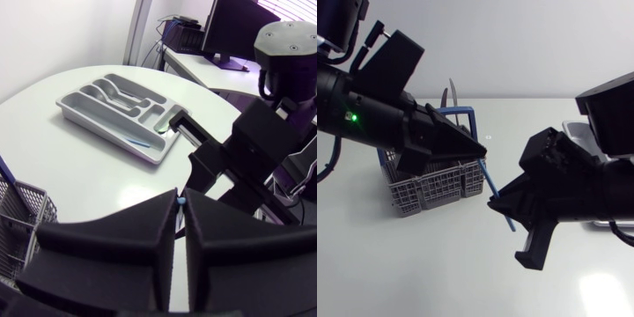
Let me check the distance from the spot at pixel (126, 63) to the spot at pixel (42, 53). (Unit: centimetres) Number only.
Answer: 44.1
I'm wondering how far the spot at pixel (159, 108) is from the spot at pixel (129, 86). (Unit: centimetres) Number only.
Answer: 17.3
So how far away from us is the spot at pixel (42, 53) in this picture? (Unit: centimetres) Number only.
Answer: 63.9
